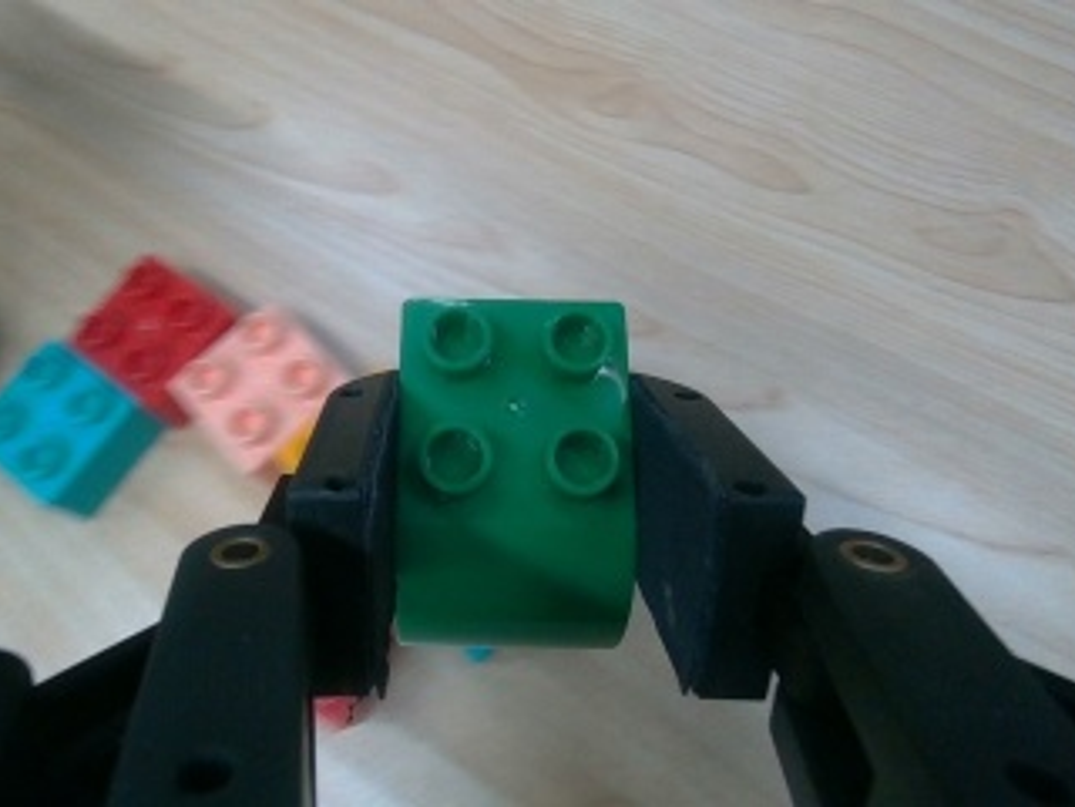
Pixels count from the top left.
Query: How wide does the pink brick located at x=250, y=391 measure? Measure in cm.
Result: 3.3
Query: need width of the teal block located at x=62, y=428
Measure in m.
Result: 0.035
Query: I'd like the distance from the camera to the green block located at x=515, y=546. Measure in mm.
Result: 100
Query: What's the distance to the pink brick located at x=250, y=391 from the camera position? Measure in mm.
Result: 171
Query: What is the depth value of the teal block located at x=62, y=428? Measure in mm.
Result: 174
